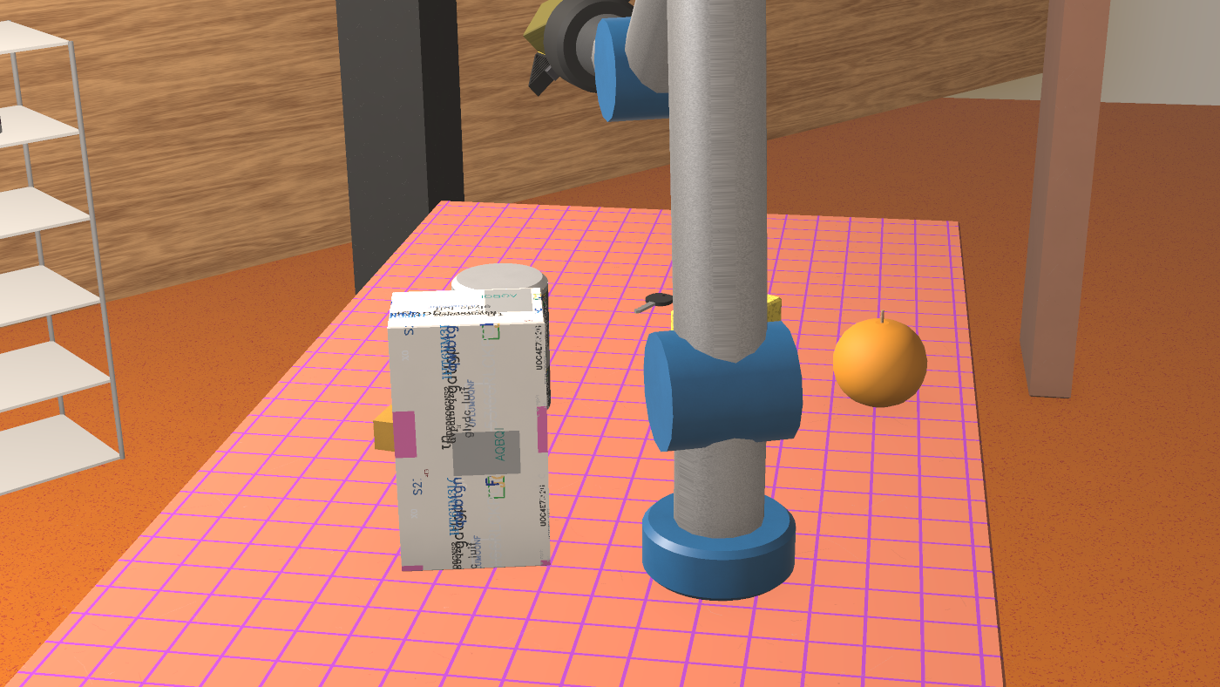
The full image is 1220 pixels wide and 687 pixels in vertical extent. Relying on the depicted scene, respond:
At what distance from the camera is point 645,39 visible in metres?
1.136

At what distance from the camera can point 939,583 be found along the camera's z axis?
106.4cm

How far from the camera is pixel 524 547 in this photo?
1083 millimetres

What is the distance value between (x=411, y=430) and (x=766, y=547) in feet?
0.762

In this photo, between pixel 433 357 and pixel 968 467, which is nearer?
pixel 433 357

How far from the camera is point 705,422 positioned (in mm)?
1007

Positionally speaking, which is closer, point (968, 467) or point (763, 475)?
point (763, 475)

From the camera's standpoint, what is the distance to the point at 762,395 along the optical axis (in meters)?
1.009

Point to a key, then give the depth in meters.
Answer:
(655,302), 1.543 meters

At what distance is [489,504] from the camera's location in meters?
1.069

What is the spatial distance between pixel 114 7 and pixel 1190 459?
7.920 ft

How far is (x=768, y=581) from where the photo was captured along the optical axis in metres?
1.047

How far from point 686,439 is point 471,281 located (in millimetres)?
323

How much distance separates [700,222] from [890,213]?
3.537m

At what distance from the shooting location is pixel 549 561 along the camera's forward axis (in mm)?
1087

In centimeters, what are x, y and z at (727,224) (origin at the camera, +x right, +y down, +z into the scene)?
(6.9, -7.0, 98.5)

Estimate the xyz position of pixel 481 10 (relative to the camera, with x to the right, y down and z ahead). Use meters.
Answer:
(-0.331, -0.855, 4.320)
